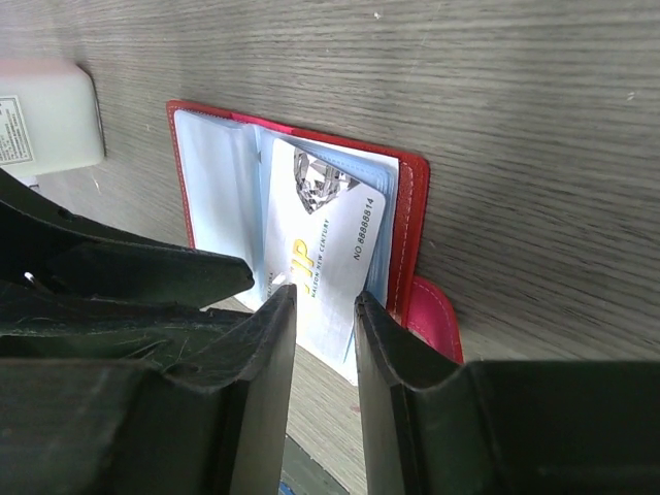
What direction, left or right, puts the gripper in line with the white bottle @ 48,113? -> Left.
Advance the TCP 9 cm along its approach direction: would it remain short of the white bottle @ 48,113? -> Yes.
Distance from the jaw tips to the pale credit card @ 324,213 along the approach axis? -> 2.3 cm.
